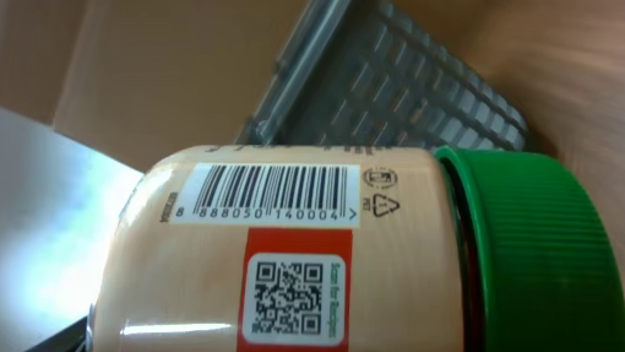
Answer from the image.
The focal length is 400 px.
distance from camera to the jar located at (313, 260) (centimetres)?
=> The depth is 6.4 cm.
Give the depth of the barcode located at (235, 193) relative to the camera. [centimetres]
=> I'd say 7.2 cm.
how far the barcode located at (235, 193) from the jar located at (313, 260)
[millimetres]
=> Just about 20 mm.
